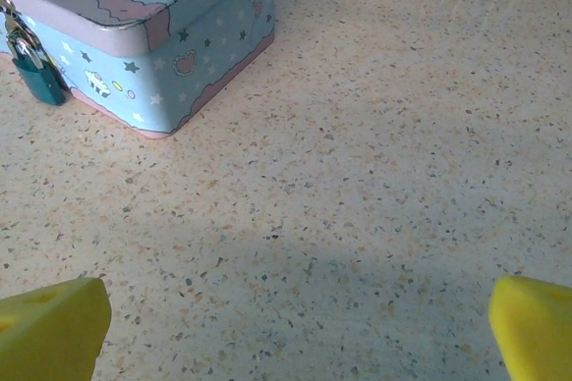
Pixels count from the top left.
Question: To be centred horizontally in the shot, must the small dark teal padlock at (38, 77) move to the right or to the left?
a: left
b: right
Answer: b

Question: In comparison with the small dark teal padlock at (38, 77), is the pale blue cartoon tin at (124, 3) positioned left or right in the photo?
a: left
b: right
Answer: b

Question: Hey, if I want the gripper to line up with the pale blue cartoon tin at (124, 3), should it head down or up in the picture?
a: down
b: up
Answer: b

Question: If the camera-carrying gripper advances 15 centimetres, do the fingertips travel past the point even with the pale blue cartoon tin at (124, 3)?
a: Yes
b: No
Answer: a

